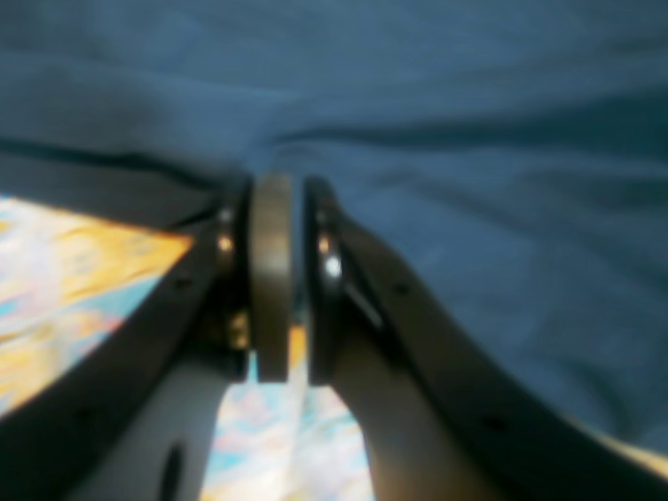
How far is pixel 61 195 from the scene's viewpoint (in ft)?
0.695

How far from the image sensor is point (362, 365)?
8.7 centimetres

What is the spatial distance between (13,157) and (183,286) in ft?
0.626

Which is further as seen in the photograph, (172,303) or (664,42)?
(664,42)

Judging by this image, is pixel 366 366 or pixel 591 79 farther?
pixel 591 79

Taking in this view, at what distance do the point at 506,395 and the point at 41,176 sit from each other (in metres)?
0.225

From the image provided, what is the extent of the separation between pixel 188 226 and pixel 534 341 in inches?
5.82

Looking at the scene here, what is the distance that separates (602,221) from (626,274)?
22 mm

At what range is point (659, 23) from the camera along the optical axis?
220 millimetres

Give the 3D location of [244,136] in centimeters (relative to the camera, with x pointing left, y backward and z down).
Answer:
(4.0, -20.9, -5.0)

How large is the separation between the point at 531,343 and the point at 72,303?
0.190m

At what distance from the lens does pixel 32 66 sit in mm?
221

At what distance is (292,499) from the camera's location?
0.187 meters

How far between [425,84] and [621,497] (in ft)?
0.618

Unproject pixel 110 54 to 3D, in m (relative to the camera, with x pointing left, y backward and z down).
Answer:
(0.109, -0.224, -0.096)

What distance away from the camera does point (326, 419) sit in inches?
7.59

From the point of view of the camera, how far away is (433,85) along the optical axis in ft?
0.690

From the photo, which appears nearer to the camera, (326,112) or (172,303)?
(172,303)

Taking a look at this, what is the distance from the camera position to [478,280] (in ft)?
0.641

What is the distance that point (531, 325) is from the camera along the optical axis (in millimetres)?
195

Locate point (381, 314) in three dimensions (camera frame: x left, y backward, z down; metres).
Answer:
(-0.007, -0.078, 0.010)
